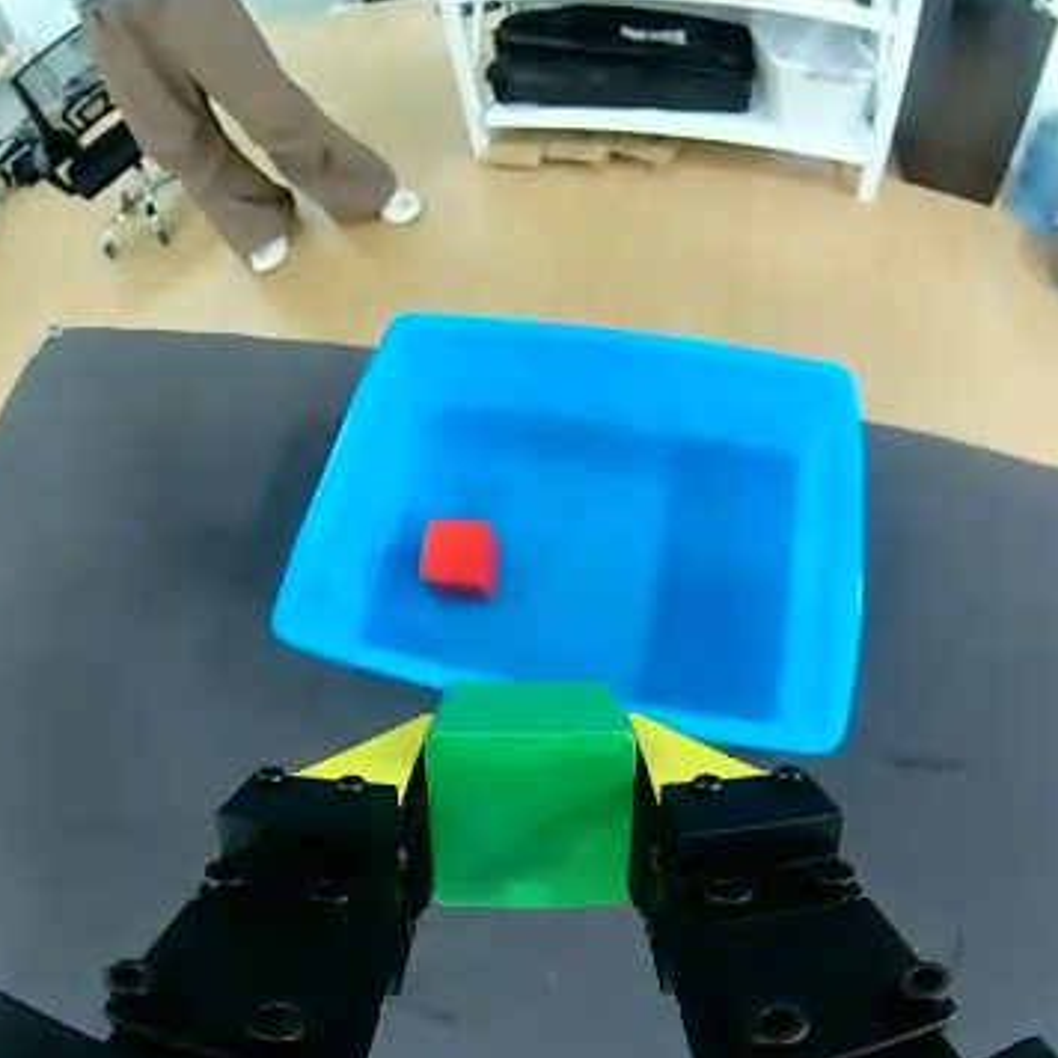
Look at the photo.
Going from the top of the image toward the bottom, which do you get to later: the small red cube @ (456, 551) or the green cube @ (530, 759)? -> the green cube
If a lamp at the camera lit two equally pale objects, which would get less light, the small red cube @ (456, 551) or the green cube @ (530, 759)? -> the small red cube
